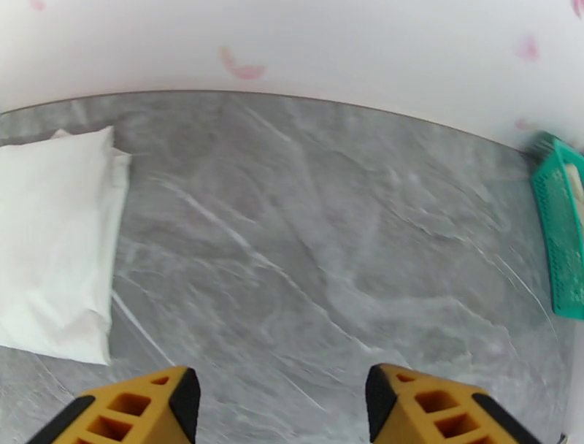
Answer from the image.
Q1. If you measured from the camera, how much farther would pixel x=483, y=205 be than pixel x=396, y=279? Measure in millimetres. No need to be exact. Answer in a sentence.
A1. Pixel x=483, y=205 is 68 millimetres farther back.

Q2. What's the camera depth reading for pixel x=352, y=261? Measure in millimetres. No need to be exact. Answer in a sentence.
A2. I'd say 309 millimetres.

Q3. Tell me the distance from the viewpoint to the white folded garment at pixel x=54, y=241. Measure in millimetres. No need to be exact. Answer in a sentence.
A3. The white folded garment at pixel x=54, y=241 sits about 213 millimetres away.

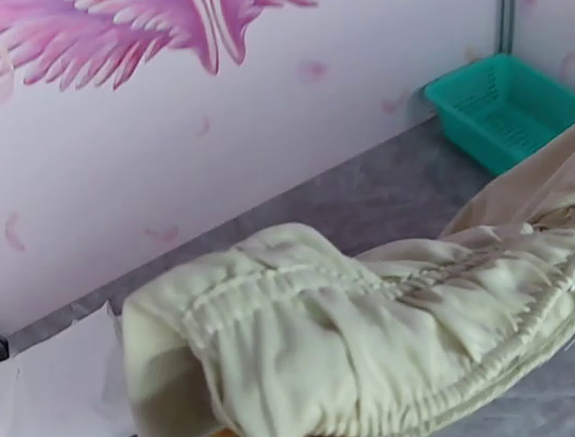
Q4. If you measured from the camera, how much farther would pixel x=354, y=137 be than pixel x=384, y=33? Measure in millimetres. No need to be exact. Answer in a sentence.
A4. Pixel x=354, y=137 is 117 millimetres farther back.

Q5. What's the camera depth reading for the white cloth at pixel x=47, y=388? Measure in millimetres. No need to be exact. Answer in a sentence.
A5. I'd say 580 millimetres.

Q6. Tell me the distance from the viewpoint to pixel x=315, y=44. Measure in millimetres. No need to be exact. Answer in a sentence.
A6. Pixel x=315, y=44 sits about 659 millimetres away.

